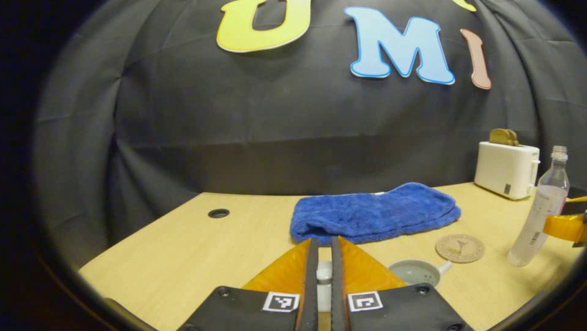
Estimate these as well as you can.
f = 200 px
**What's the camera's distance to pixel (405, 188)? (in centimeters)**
approx. 46.1 cm

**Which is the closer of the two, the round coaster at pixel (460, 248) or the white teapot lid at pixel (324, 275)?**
the white teapot lid

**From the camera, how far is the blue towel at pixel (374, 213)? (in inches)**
approx. 14.2 in

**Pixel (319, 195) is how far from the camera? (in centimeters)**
approx. 58.6 cm

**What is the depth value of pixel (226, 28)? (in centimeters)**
approx. 46.9 cm

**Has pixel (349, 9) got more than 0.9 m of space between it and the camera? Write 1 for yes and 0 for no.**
0

